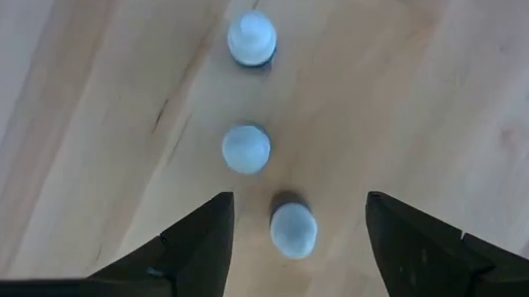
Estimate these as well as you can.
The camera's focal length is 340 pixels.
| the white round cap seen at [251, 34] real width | 1.7 centimeters. |
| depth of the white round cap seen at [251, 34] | 11.0 centimeters. |
